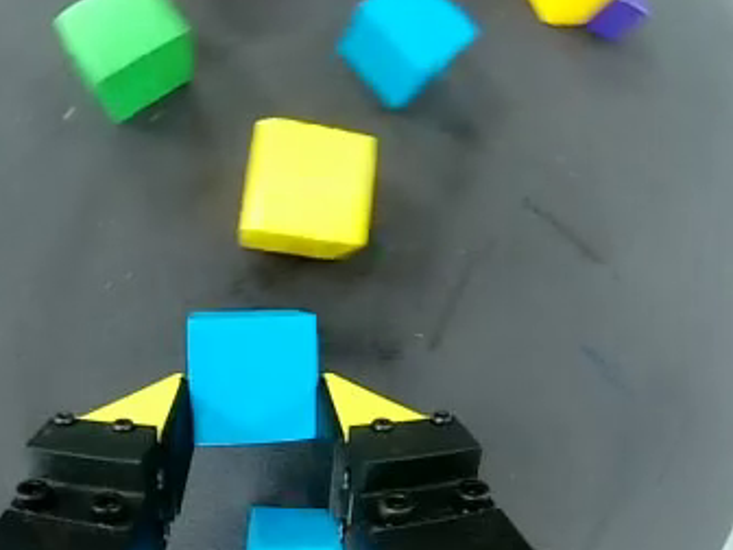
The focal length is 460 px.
Depth to the surface at [393, 306], please.
(a) 0.150 m
(b) 0.103 m

(a) 0.150 m

Give me the range from the camera to the surface at [5, 311].
(a) 0.021 m
(b) 0.037 m
(c) 0.064 m
(d) 0.111 m

(d) 0.111 m

Please estimate how far the surface at [393, 306] lies from the surface at [206, 77].
(a) 0.057 m
(b) 0.099 m

(b) 0.099 m

